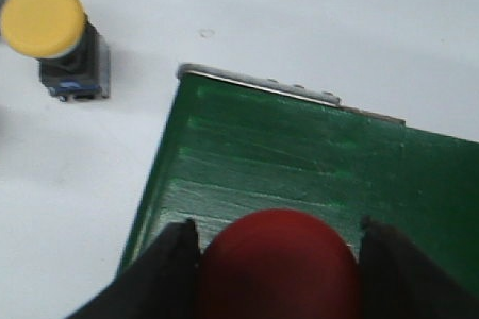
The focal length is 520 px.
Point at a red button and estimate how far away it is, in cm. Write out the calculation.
Position in the image: (277, 301)
Edges: (197, 302), (360, 302)
Size in pixels = 360 - 197 = 163 px
Physical size ~ 3.6 cm
Distance from the camera = focal length * physical size / size in pixels = 520 * 3.6 / 163 = 11.5 cm
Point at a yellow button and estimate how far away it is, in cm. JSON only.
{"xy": [43, 15], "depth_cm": 24.8}
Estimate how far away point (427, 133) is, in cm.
24.8
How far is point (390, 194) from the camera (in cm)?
23.9
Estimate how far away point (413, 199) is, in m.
0.239
